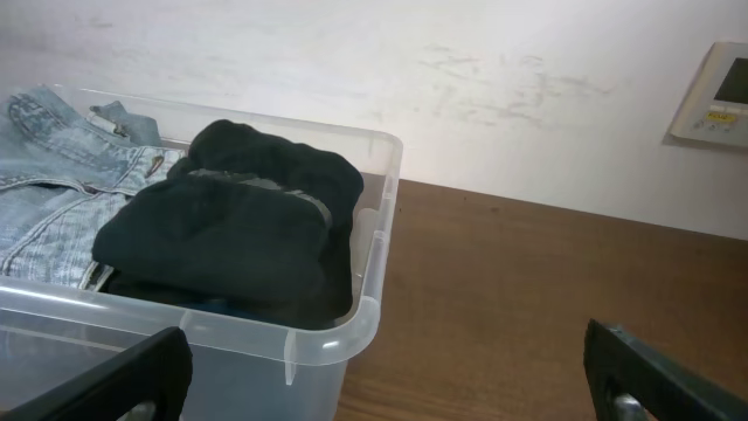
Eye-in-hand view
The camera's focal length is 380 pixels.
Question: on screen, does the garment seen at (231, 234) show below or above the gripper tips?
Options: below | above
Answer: above

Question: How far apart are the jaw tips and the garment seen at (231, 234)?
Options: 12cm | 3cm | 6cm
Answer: 12cm

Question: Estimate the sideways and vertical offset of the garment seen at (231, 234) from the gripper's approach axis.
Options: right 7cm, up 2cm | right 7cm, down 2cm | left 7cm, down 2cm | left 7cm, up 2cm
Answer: left 7cm, down 2cm

